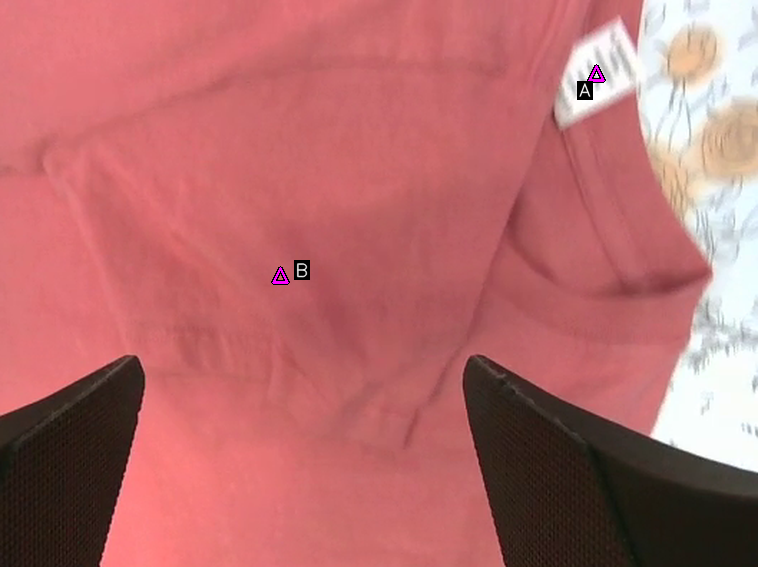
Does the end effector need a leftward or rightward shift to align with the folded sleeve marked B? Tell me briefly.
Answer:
left
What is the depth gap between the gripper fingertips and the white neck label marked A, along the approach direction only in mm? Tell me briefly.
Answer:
The white neck label marked A: 131 millimetres.
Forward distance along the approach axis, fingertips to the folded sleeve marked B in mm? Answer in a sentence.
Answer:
I'd say 96 millimetres.
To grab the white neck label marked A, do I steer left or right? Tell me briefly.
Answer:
Confirmed: right.
